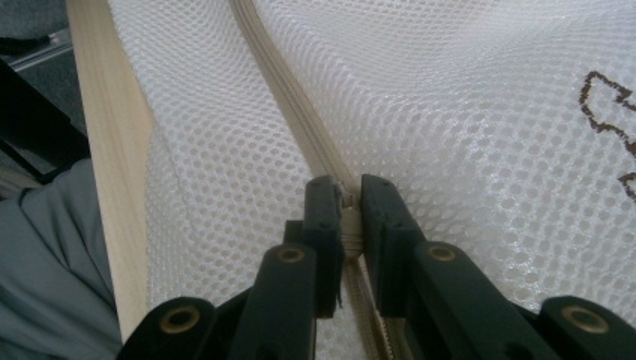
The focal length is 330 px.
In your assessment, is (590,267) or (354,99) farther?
(354,99)

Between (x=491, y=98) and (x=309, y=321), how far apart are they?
0.08m

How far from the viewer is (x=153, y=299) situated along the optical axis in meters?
0.12

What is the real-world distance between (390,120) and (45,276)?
0.23m

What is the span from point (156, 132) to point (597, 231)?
6.10 inches

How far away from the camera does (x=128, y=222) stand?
0.15 meters

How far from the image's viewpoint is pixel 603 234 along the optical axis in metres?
0.08

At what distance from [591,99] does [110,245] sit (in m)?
0.20

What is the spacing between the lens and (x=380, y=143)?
0.10m

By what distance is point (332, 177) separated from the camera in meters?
0.10

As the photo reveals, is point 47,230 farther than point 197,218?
Yes

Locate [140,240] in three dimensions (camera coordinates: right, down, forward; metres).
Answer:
(-0.081, 0.028, 0.149)

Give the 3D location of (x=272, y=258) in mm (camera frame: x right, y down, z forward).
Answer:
(-9, 16, 66)

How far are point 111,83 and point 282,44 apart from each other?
0.10 m

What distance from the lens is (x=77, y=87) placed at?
97.1 centimetres

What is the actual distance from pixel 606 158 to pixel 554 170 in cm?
1.8

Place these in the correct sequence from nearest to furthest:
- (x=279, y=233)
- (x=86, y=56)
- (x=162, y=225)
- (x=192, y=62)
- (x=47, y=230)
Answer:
(x=279, y=233) < (x=162, y=225) < (x=192, y=62) < (x=86, y=56) < (x=47, y=230)

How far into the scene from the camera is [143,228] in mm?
151

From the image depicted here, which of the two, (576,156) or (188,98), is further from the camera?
(188,98)

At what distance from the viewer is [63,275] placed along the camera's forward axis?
8.05 inches

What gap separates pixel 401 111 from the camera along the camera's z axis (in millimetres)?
103

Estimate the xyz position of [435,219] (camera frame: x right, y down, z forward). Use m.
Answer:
(0.034, 0.011, 0.092)

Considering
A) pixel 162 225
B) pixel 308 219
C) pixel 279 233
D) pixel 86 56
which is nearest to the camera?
pixel 308 219
